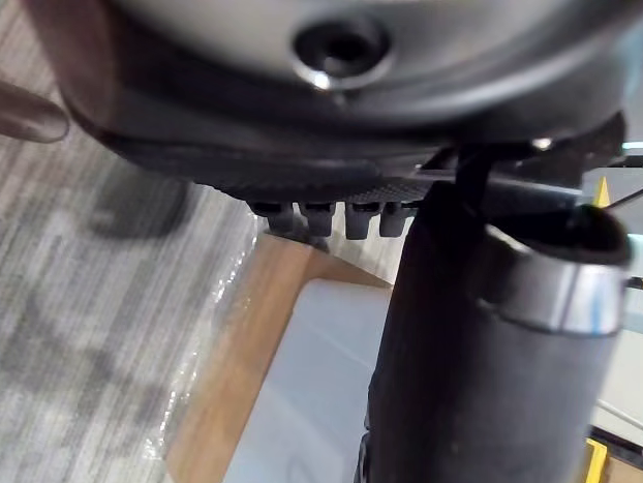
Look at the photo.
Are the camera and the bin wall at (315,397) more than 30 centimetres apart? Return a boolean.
True
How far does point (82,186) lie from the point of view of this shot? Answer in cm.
That's 55.5 centimetres.
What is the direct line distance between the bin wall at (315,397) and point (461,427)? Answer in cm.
Roughly 48.4 centimetres in a straight line.
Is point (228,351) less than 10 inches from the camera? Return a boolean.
False
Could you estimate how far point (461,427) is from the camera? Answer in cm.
Somewhere near 4.9 centimetres.
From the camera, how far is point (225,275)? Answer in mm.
The camera is 746 millimetres from point (225,275).
